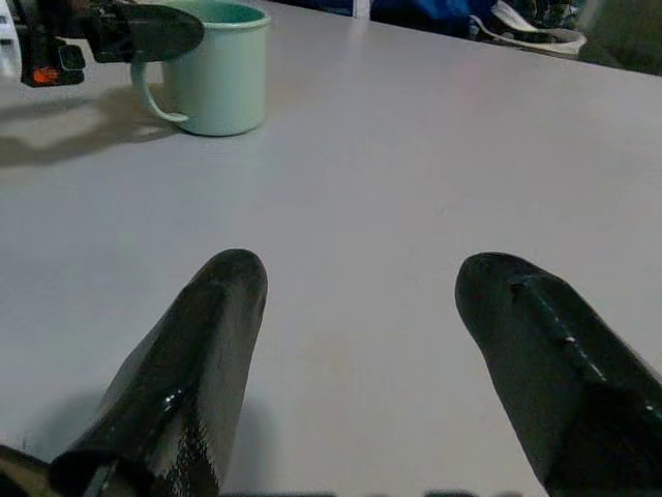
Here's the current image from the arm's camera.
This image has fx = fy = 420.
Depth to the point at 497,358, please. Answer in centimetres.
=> Around 8.6 centimetres.
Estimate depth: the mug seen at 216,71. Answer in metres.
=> Estimated at 0.280 metres.
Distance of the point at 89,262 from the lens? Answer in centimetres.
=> It's roughly 19.9 centimetres from the lens.
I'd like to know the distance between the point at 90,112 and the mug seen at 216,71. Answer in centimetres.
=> 11.7 centimetres
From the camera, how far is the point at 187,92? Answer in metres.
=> The depth is 0.288 metres.
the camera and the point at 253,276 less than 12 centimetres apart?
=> yes
